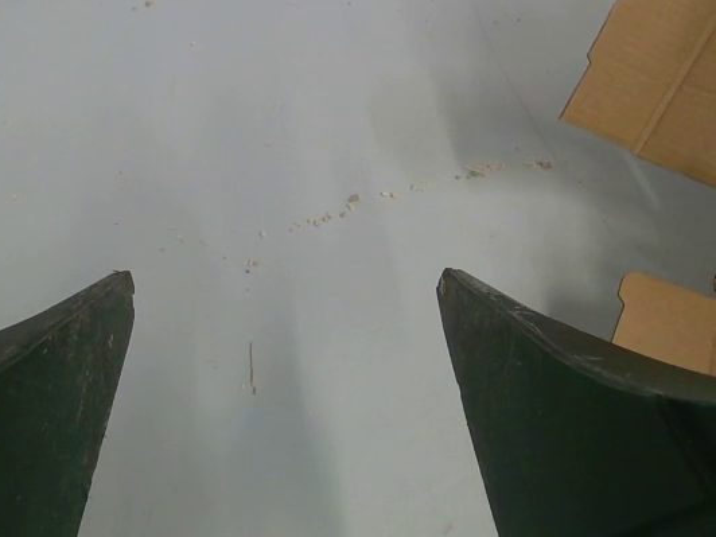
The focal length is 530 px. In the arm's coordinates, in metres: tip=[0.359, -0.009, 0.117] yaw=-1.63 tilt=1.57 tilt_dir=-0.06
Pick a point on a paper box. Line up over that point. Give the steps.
Paper box: at (654, 53)
Where the gripper would land: (298, 410)
Error right in the picture ≈ 0.167 m
Error up in the picture ≈ 0.126 m
Picture right, in the arm's axes = (cos(yaw), sin(yaw)) = (cos(-1.63), sin(-1.63)) = (-0.059, -0.998)
Picture up, in the arm's axes = (-sin(yaw), cos(yaw)) = (0.998, -0.059)
Move = error right * picture right + error up * picture up = 0.167 * (-0.059, -0.998) + 0.126 * (0.998, -0.059) = (0.116, -0.174) m
Goal = tip + move = (0.359, -0.009) + (0.116, -0.174) = (0.475, -0.183) m
Length of the move = sqrt(0.116^2 + (-0.174)^2) = 0.209 m
Lined up to begin with (within 0.02 m)? 0.209 >= 0.02, so no
